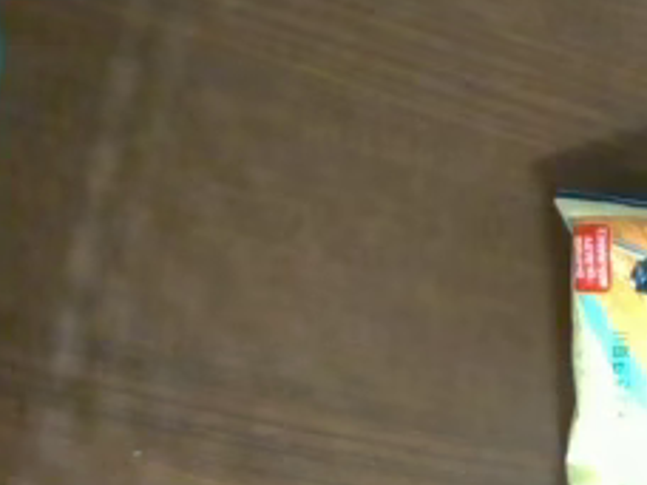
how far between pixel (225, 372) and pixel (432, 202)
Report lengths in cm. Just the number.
11.6

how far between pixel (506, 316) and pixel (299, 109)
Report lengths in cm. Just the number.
12.9

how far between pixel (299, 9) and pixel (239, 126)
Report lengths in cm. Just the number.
5.8

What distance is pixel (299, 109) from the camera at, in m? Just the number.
0.420

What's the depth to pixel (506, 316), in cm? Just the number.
40.4

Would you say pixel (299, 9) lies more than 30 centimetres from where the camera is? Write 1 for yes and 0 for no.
1

